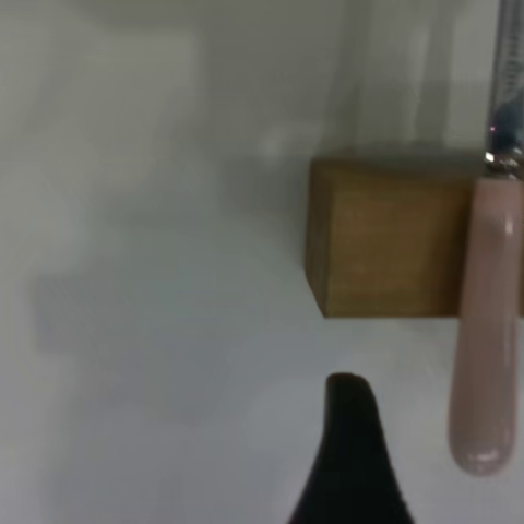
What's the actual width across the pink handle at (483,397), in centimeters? 1.0 cm
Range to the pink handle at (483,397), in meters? 0.130 m
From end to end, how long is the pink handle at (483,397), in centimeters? 5.8 cm
